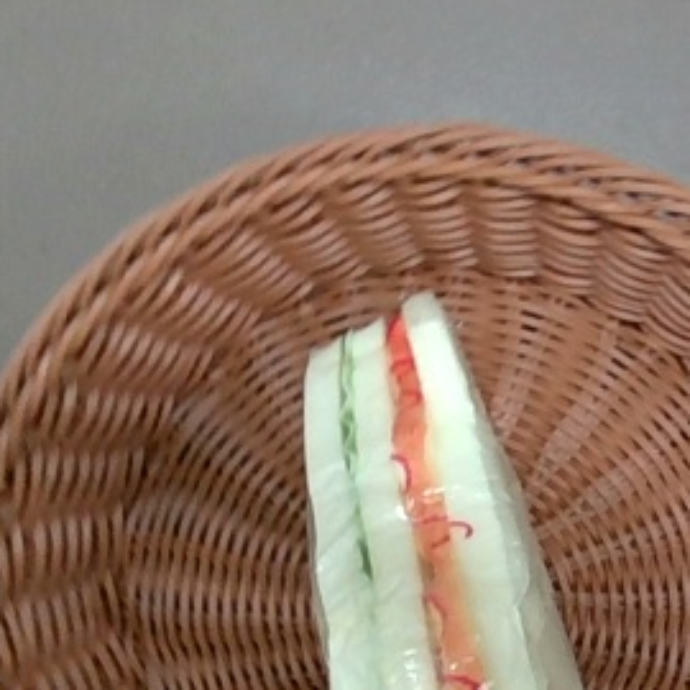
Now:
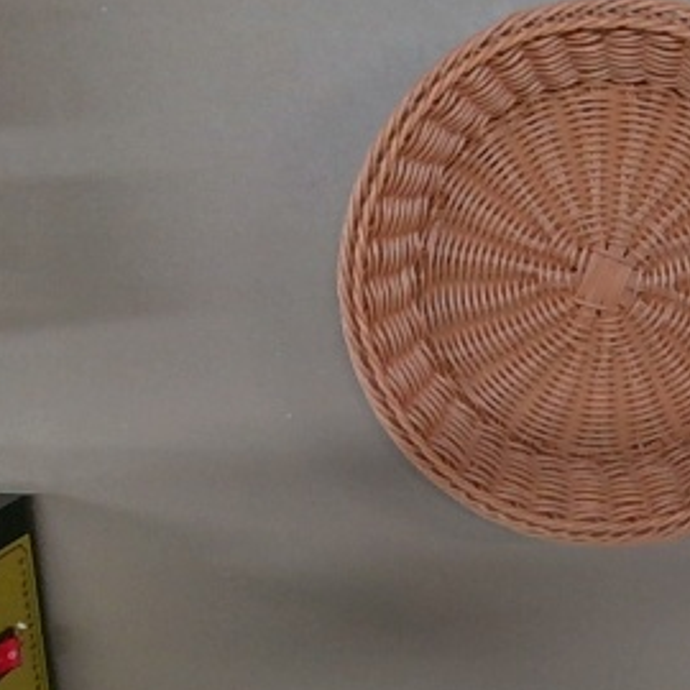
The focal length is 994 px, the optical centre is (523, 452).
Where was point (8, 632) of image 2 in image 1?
out of view
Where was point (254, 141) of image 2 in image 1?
out of view
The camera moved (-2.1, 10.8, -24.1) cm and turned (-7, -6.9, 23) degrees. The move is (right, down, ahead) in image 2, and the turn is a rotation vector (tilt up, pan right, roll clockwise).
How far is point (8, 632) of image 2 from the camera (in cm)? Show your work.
Same point in image 1: out of view, so can't triangulate
Depth: about 60.3 cm
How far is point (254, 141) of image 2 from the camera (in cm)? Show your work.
Same point in image 1: out of view, so can't triangulate
Depth: about 57.8 cm
